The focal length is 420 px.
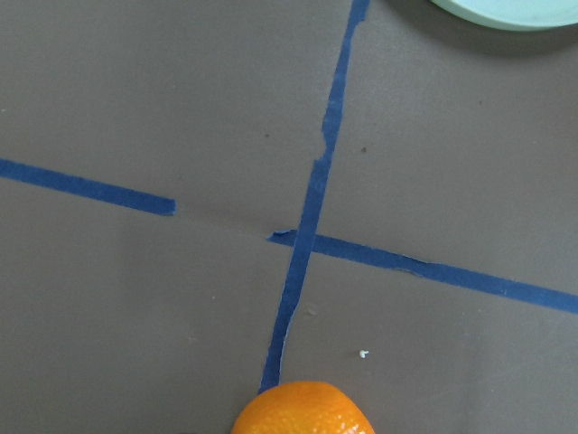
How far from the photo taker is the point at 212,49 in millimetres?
238

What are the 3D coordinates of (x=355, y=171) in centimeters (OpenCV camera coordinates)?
(3.7, -2.5, 23.4)

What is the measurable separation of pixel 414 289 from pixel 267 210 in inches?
3.61

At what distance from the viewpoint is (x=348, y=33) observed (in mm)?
242

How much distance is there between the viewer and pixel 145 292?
8.74 inches

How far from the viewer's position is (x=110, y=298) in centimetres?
22.1

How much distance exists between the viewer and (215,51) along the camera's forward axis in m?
0.238

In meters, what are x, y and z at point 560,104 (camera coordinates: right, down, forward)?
(0.158, -0.065, 0.243)

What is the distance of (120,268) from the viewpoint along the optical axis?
0.731 ft

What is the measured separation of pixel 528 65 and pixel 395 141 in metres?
0.094

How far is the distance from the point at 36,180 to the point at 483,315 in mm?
254

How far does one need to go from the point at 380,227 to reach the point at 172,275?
0.382 ft

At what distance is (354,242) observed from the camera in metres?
0.230

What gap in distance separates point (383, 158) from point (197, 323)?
0.446 ft

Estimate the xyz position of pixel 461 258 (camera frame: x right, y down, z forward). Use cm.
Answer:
(9.5, 2.4, 23.2)

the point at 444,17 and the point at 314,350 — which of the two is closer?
the point at 314,350

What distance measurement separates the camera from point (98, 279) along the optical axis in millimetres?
222

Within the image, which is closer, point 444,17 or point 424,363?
point 424,363

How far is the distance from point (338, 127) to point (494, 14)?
0.360 ft

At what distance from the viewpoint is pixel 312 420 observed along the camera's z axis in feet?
0.580
